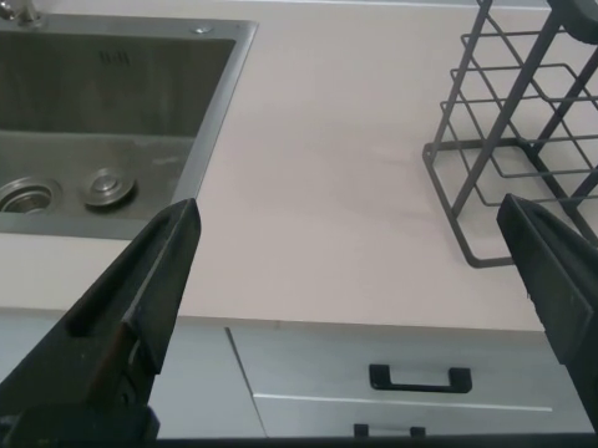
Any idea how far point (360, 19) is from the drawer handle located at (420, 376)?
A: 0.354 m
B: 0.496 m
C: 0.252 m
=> B: 0.496 m
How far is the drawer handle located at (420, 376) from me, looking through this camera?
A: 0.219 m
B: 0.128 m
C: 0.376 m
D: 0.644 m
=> C: 0.376 m
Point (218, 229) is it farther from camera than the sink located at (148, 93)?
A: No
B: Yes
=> A: No
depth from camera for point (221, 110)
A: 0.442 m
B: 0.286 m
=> A: 0.442 m
